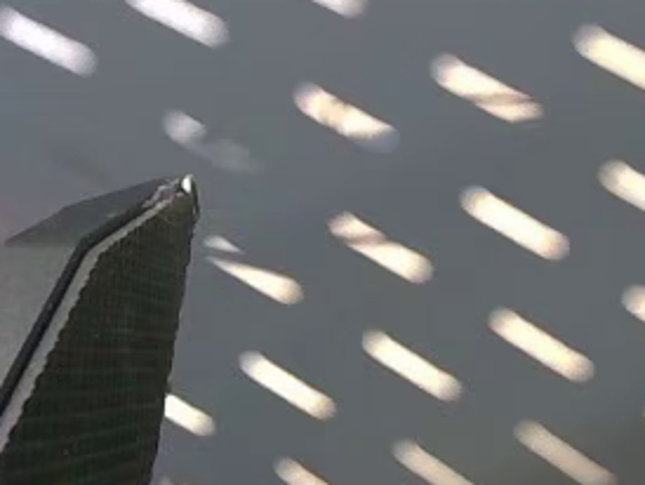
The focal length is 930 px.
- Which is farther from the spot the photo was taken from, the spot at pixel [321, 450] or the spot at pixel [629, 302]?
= spot at pixel [321, 450]
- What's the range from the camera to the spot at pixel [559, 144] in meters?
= 0.147
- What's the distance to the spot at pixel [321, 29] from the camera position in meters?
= 0.151
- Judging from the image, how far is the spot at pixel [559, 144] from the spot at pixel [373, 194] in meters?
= 0.033
